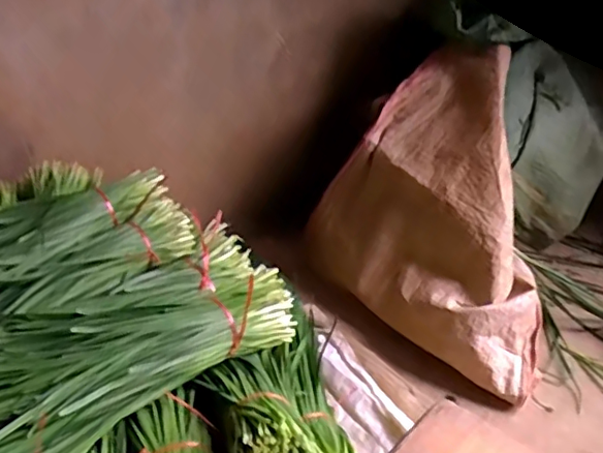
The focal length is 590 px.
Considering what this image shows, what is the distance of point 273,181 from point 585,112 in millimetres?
782

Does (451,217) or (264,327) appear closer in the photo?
(264,327)

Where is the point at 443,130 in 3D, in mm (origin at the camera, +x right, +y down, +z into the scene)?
(281, -189, 1173)

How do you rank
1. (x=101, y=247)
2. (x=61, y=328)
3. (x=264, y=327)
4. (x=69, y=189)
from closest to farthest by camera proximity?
(x=61, y=328)
(x=264, y=327)
(x=101, y=247)
(x=69, y=189)

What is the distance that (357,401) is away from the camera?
40.43 inches

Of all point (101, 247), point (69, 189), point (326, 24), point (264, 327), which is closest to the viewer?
point (264, 327)

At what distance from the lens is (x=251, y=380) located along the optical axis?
29.18 inches

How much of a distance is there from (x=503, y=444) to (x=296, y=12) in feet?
3.23

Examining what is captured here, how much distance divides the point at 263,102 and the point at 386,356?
0.67 meters

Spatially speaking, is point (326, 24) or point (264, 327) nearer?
point (264, 327)

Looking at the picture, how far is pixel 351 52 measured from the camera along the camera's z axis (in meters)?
1.50

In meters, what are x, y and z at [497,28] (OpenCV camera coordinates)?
(0.412, -0.417, 1.249)

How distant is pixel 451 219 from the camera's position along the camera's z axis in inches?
42.84

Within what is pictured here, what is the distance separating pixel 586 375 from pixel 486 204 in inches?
14.47

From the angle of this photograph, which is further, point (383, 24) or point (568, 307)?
point (383, 24)

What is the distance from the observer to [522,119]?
1.19 metres

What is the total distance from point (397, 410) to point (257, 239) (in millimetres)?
487

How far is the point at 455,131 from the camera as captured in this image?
1.17 m

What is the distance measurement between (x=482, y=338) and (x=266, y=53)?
0.76 metres

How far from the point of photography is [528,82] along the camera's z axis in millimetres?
1225

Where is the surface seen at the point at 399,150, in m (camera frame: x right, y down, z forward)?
(0.193, -0.150, 1.172)

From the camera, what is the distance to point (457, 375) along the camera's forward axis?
108.6 cm

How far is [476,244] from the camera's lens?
1061mm
